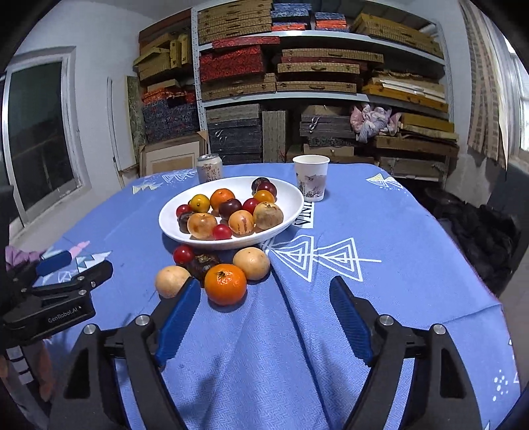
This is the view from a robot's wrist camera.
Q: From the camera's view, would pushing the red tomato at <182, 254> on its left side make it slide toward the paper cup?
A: Yes
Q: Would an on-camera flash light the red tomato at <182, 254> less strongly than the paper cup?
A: No
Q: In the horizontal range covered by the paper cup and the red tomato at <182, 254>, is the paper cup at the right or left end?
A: Right
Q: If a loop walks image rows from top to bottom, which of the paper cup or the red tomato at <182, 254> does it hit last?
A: The red tomato
